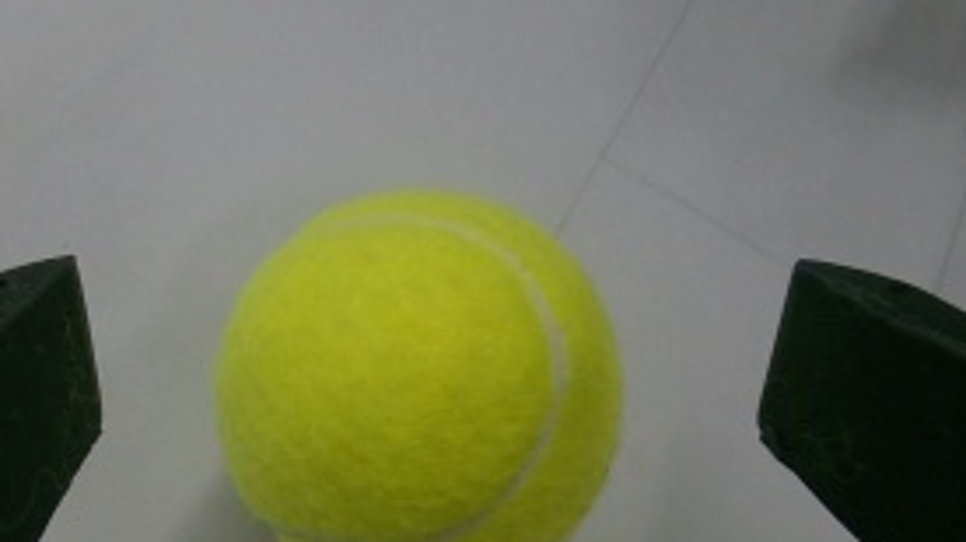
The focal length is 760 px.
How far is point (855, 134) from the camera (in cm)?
21.4
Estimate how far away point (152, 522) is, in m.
0.146
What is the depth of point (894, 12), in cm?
23.6
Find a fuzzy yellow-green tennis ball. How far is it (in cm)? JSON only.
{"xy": [421, 358], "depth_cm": 9.7}
